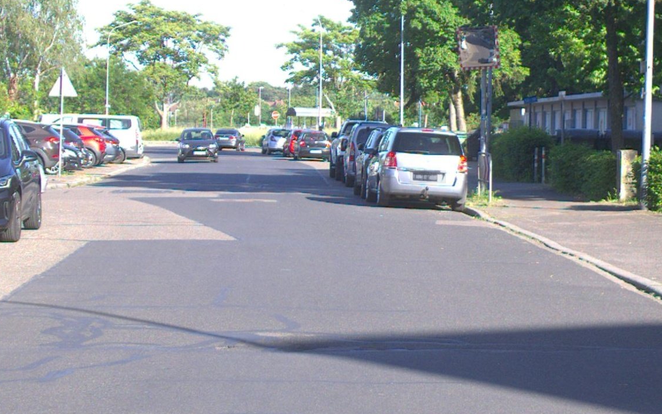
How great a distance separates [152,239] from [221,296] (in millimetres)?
8322

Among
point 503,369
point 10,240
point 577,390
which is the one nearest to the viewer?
point 577,390

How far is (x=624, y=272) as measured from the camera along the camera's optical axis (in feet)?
75.5

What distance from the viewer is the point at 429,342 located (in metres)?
14.9

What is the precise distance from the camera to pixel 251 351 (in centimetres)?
1421

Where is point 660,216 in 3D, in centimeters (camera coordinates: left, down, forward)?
(-578, 16, 3504)

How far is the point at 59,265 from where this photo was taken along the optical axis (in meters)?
21.9

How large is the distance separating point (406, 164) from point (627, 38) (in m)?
10.2

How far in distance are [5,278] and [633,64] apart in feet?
99.5

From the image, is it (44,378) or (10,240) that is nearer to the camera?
(44,378)

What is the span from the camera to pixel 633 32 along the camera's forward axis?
4801cm

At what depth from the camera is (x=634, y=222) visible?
3357 cm

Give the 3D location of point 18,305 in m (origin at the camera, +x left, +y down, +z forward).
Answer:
(2.70, 0.84, 17.32)

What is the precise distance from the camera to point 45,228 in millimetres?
28291

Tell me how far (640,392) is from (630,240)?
17.2 meters

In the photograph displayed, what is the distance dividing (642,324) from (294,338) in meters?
3.30

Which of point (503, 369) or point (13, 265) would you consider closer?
point (503, 369)

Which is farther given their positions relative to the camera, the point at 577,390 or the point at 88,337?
the point at 88,337

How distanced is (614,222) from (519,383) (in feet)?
71.4

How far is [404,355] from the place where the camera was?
45.5 feet

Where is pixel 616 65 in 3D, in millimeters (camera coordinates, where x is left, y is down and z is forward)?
(-8103, -3980, 56675)

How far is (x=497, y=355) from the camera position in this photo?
1415 centimetres

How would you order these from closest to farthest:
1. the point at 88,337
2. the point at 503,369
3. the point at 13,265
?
the point at 503,369 → the point at 88,337 → the point at 13,265
